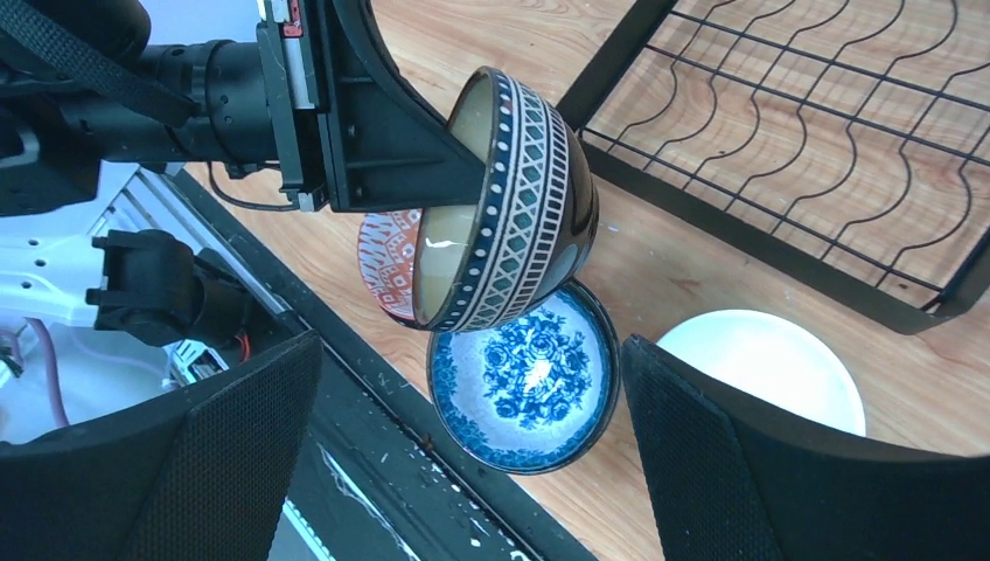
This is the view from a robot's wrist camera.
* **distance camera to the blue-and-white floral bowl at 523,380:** 355 mm.
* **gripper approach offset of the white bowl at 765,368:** 72 mm.
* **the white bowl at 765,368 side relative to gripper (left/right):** Right.
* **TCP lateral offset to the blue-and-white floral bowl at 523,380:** 29 mm right.
